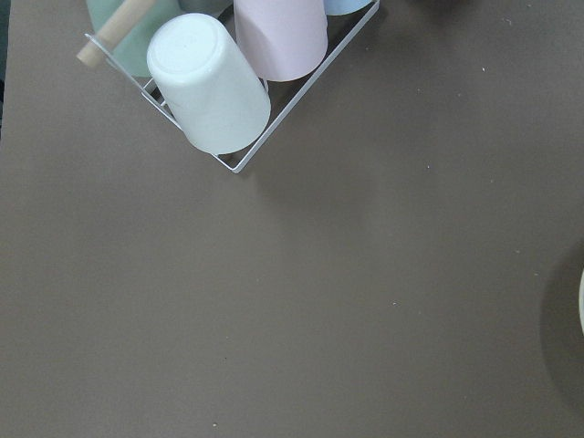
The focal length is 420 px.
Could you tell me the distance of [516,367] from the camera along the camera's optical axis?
38.1 cm

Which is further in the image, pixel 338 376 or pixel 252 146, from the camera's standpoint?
pixel 252 146

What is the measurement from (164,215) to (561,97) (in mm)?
405

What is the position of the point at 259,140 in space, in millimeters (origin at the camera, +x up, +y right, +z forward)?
(81, -33, 424)

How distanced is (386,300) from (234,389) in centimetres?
16.7

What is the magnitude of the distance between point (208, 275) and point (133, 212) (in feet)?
0.339

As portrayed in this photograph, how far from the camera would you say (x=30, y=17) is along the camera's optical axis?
1.575ft

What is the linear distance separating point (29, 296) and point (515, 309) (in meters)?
0.479

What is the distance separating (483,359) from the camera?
0.384 metres

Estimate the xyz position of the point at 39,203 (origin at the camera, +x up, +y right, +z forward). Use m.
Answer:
(0.020, -0.269, 0.451)

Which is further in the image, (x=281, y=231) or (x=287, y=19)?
(x=281, y=231)

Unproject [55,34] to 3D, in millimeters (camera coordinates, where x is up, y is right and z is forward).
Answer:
(210, -266, 473)

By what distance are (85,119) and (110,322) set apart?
218mm

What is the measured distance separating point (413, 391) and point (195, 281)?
23.1 cm

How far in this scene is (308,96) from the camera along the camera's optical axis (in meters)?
0.432

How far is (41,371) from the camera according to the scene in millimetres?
429

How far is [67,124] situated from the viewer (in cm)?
45.8

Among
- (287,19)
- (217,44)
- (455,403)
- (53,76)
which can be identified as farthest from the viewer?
(53,76)

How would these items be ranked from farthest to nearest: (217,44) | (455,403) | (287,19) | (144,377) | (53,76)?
1. (53,76)
2. (144,377)
3. (455,403)
4. (287,19)
5. (217,44)

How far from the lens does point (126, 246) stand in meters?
0.435

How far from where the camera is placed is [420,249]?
402 millimetres

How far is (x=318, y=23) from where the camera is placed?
0.320 m

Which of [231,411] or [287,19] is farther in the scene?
[231,411]
